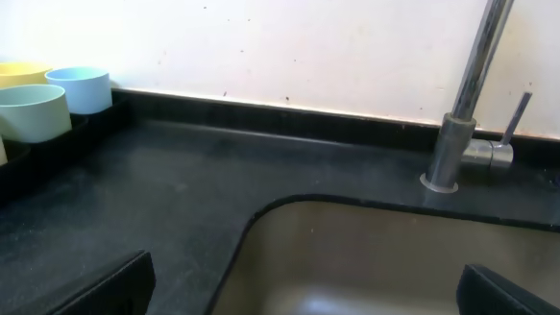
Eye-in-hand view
How far must the arm move sideways so the gripper is aligned with the faucet?
Right by 18.0 cm.
How much more must the gripper move forward for its fingers to be level with the faucet?
27.4 cm.
